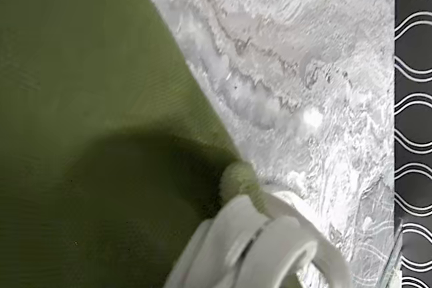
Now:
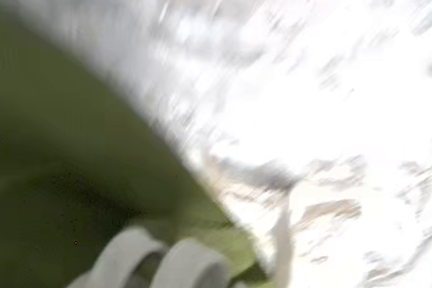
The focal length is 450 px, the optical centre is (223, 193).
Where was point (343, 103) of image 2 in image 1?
[309, 175]
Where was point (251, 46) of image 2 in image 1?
[269, 116]
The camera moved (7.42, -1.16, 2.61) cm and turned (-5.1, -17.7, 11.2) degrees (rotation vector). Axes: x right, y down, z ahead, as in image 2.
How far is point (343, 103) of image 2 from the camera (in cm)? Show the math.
Match in image 1: (309, 175)
Lens distortion: small, but non-square pixels can throw off triangulation
Depth ≈ 23.7 cm
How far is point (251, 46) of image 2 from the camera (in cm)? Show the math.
Match in image 1: (269, 116)
Lens distortion: small, but non-square pixels can throw off triangulation
Depth ≈ 19.3 cm
